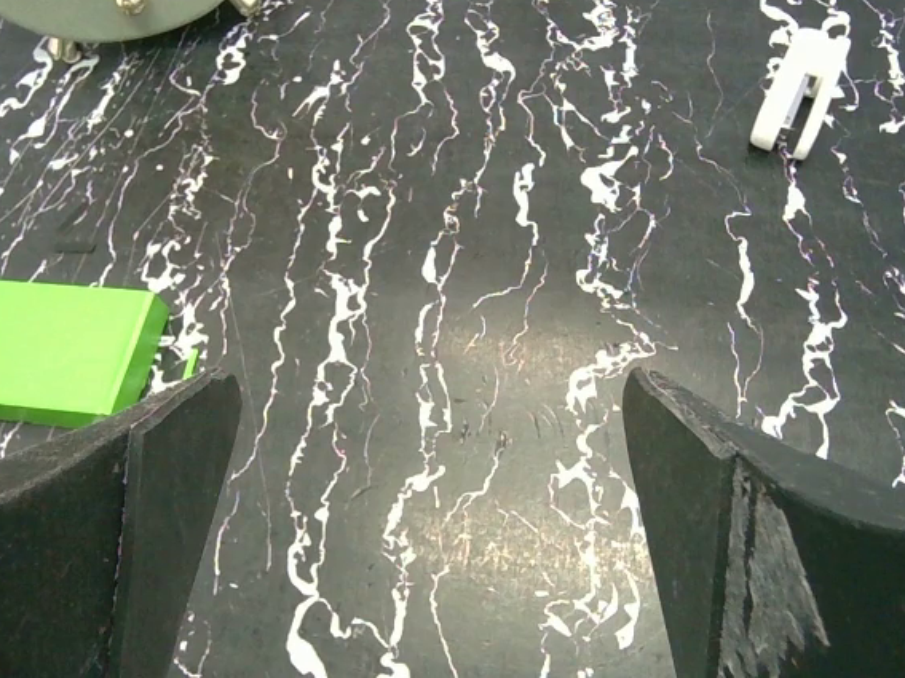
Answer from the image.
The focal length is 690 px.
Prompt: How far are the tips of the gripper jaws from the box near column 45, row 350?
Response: 36.2 cm

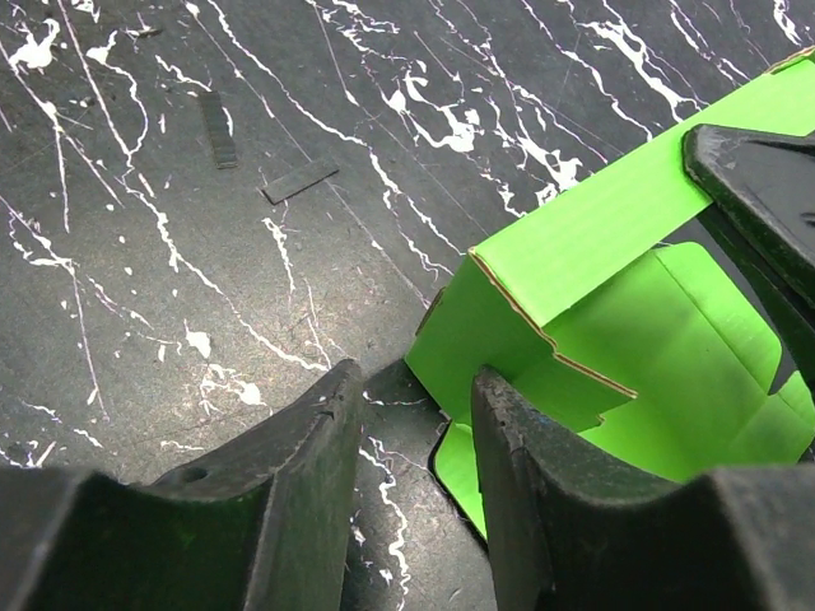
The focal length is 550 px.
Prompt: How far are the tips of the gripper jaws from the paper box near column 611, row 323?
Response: 11.2 cm

